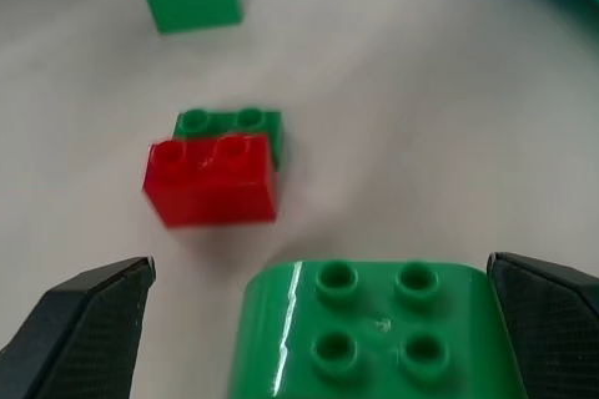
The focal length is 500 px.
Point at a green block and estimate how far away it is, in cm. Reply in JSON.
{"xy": [352, 349], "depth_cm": 8.7}
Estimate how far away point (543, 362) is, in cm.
8.0
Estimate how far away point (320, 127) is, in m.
0.16
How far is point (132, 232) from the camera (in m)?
0.14
